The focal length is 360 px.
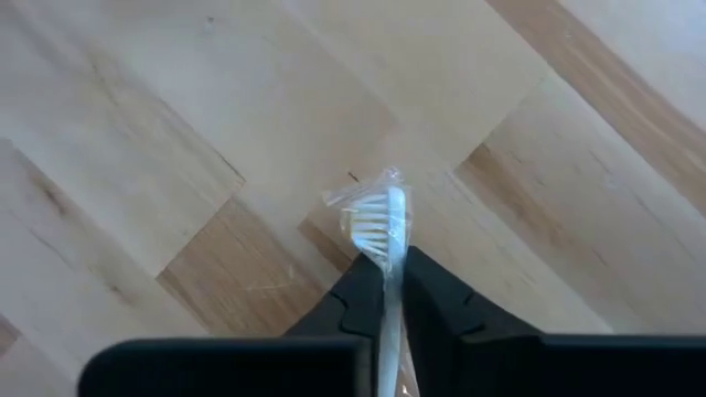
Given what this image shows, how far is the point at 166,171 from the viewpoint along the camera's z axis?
106mm

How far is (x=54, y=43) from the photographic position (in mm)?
105

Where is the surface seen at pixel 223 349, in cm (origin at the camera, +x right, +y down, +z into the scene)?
(-1.3, 1.5, 3.4)

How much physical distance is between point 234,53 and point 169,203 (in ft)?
0.16

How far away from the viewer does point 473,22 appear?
101mm

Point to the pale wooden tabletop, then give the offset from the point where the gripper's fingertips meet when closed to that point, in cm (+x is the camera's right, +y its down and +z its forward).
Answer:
(167, 132), offset (-6.8, -3.8, -0.4)

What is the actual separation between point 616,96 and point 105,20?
0.15 meters

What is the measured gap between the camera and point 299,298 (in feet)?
0.35

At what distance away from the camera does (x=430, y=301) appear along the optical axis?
7.1cm

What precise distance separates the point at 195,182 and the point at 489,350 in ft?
0.30

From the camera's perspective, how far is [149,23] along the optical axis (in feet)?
0.34

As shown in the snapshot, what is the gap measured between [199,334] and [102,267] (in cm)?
3.6

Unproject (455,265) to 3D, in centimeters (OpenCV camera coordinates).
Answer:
(2.8, 1.9, 10.4)

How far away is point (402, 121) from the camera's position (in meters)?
0.10

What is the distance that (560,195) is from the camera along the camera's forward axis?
0.10 meters
